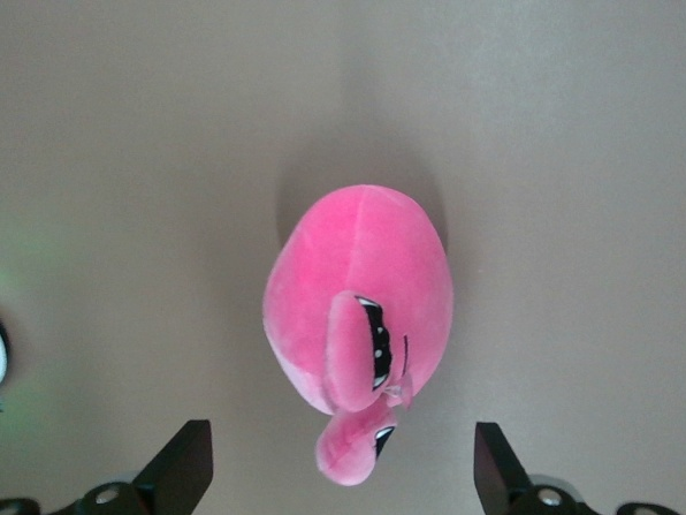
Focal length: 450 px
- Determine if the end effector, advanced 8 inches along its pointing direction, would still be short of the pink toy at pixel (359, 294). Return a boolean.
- false
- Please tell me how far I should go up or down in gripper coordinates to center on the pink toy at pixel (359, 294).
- up 1.8 inches
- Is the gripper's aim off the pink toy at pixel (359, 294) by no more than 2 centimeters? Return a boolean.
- false
